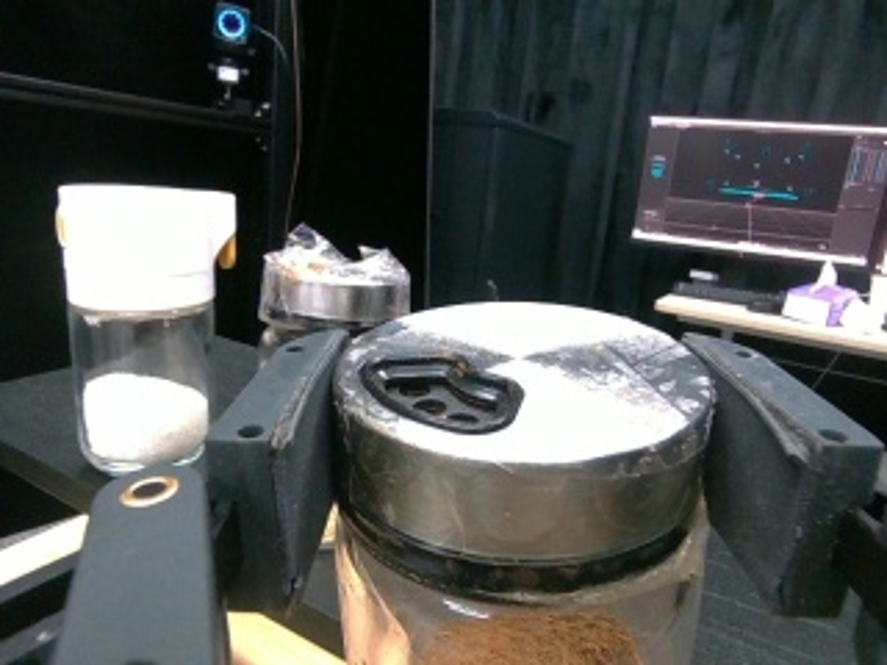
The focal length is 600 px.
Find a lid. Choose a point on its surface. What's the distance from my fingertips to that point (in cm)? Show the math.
Where the fingertips would meet: pixel (506, 367), depth ~ 11.2 cm
Lid: pixel (142, 236), depth ~ 24.4 cm
Ahead = object depth - fingertip depth = 24.4 - 11.2 = 13.2 cm
Right of the fingertips ~ -13.7 cm
Down from the fingertips ~ -4.5 cm
Straight-line distance = sqrt(ahead**2 + right**2 + down**2) = sqrt(13.2**2 + (-13.7)**2 + (-4.5)**2) = 19.5 cm
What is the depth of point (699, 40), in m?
1.866
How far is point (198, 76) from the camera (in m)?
1.350
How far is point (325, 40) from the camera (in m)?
1.455
